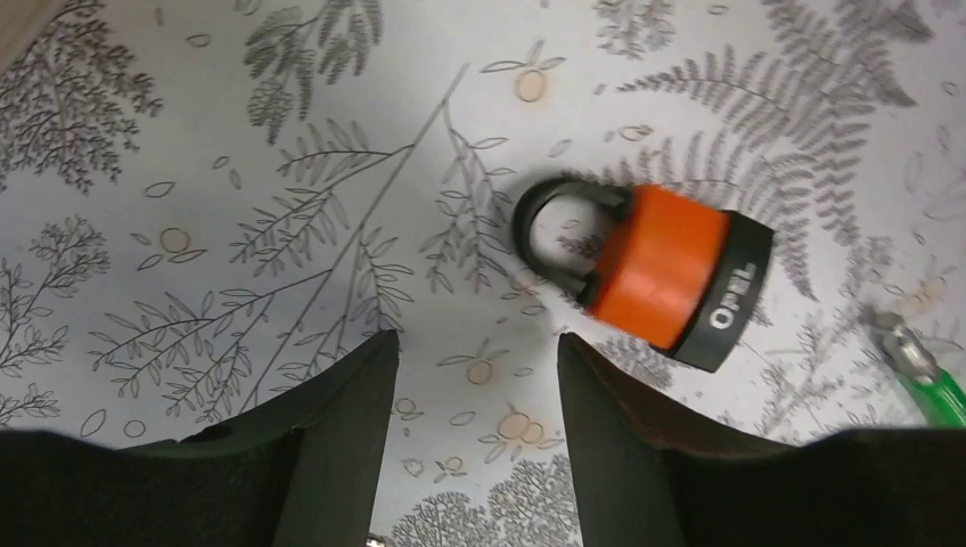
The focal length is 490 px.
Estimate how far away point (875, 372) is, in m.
0.18
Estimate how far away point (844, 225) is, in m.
0.16
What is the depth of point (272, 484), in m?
0.06
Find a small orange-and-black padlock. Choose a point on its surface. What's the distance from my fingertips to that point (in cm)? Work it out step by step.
Where the fingertips would meet: pixel (478, 340), depth ≈ 14.9 cm
Small orange-and-black padlock: pixel (672, 284), depth ≈ 13.5 cm
Forward = object depth - fingertip depth = 13.5 - 14.9 = -1.4 cm
Right of the fingertips ≈ 5.4 cm
Down from the fingertips ≈ -1.7 cm
Straight-line distance = sqrt(forward^2 + right^2 + down^2) = sqrt((-1.4)^2 + 5.4^2 + (-1.7)^2) = 5.8 cm
